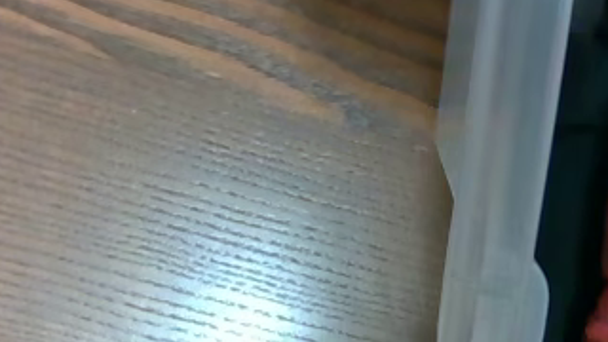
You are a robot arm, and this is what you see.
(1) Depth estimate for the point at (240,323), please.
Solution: 220 mm
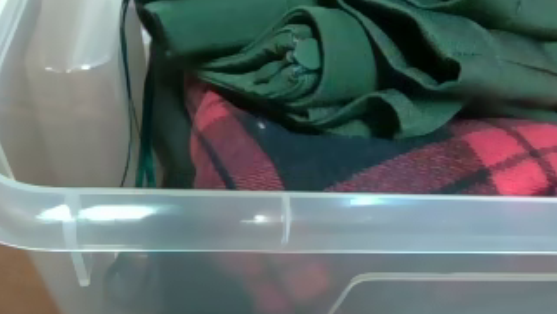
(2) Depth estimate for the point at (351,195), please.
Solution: 121 mm
